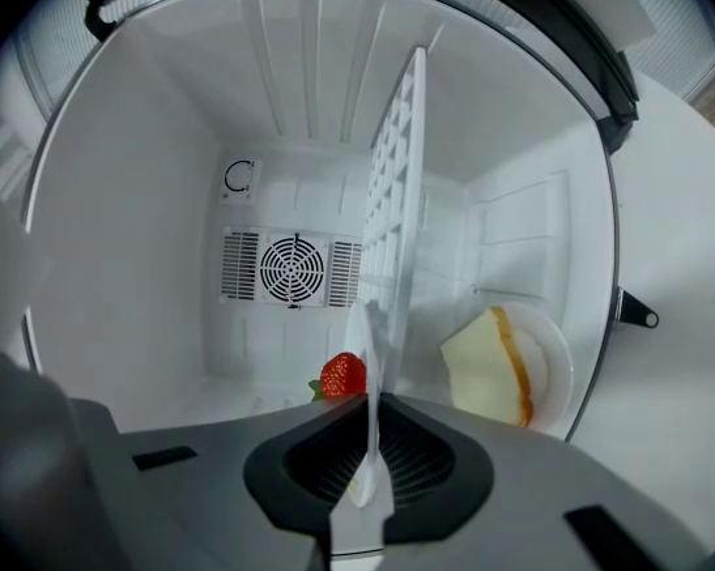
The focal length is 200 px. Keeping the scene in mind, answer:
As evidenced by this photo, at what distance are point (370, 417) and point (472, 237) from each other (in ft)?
0.926

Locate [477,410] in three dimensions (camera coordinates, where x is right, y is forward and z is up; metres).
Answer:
(0.132, 0.172, -0.139)

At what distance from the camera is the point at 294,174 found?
249 millimetres

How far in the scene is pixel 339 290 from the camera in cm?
26.4

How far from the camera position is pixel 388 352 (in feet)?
0.359

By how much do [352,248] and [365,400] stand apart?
0.203m

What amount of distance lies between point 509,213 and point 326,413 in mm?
280

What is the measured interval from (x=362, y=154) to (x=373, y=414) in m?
0.297

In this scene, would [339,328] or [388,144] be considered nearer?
[388,144]

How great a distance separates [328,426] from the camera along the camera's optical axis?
0.068 m

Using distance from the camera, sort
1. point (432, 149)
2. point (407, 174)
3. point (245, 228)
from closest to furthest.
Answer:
1. point (407, 174)
2. point (432, 149)
3. point (245, 228)

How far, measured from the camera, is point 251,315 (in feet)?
0.827

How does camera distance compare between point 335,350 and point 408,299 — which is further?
point 335,350

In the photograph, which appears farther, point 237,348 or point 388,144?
point 237,348

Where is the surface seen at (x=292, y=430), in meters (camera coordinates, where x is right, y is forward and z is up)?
(-0.026, 0.062, -0.054)

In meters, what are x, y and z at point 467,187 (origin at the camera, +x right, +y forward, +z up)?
(0.170, 0.271, 0.159)

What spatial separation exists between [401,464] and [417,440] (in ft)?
0.076

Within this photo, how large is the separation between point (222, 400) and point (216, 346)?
0.075 metres

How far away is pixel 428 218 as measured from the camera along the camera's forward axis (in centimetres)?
27.8

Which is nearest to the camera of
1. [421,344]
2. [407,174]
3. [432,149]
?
[407,174]

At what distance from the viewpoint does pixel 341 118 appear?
188 mm

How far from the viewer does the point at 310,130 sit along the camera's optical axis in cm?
21.0

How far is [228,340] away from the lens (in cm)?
24.8
